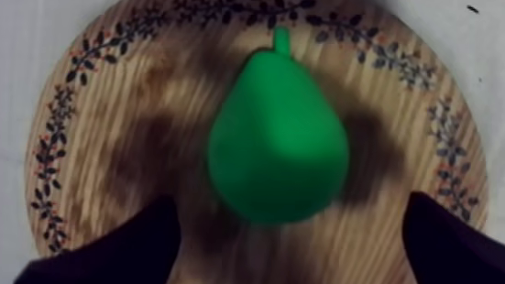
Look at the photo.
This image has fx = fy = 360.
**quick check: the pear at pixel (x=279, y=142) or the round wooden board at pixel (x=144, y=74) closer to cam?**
The pear

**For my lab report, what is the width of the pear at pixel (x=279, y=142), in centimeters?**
6.0 centimeters

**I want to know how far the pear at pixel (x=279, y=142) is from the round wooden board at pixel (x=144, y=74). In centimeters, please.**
9.8 centimeters

